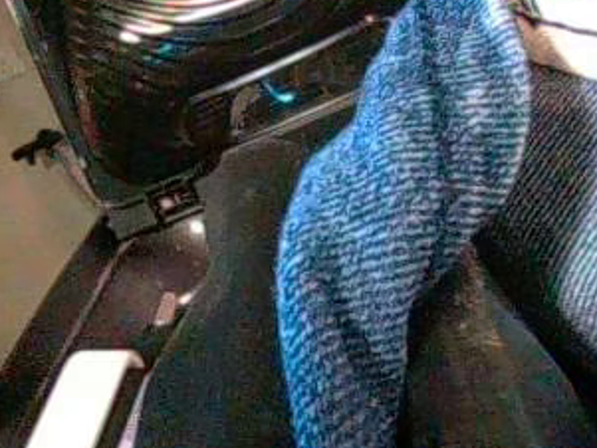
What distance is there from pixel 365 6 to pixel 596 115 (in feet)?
2.188

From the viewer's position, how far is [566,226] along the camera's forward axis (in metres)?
0.083

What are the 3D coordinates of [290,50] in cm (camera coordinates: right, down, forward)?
(-0.9, -16.6, 75.0)

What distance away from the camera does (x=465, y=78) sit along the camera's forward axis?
68 millimetres

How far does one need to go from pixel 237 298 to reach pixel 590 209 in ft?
0.127

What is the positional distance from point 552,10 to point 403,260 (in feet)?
0.114

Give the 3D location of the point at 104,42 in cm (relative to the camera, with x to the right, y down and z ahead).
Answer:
(-19.6, -18.3, 78.4)

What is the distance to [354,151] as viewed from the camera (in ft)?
0.218

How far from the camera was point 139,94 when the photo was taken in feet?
2.618

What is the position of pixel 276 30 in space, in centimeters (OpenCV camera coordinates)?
(-2.2, -18.3, 74.1)

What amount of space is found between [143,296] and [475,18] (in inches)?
32.30

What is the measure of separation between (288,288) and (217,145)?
78.3 cm

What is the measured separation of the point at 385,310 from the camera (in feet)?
0.203

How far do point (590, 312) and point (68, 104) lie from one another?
80.8 cm

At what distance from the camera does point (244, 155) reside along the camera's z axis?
0.290 ft

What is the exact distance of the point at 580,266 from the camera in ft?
0.272

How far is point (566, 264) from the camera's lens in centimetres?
8.3

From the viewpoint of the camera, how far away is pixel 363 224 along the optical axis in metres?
0.063
